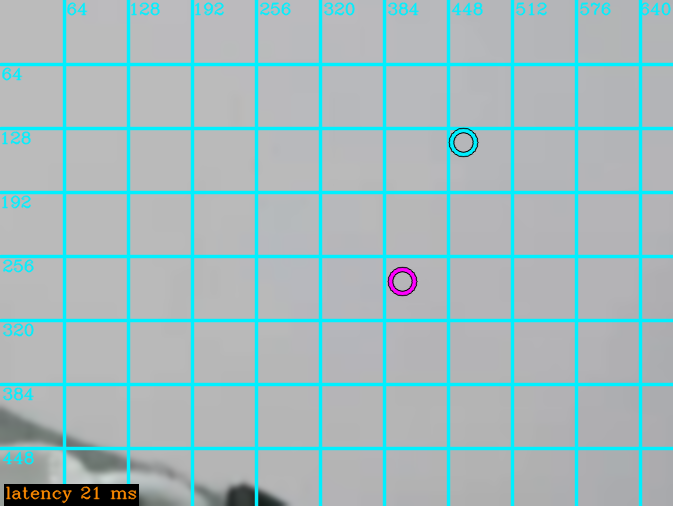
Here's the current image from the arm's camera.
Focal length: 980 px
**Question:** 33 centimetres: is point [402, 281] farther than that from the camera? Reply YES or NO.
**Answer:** YES

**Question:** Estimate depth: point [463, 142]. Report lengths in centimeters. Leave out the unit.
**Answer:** 41.2

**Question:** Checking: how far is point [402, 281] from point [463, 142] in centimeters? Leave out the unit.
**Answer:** 6.7

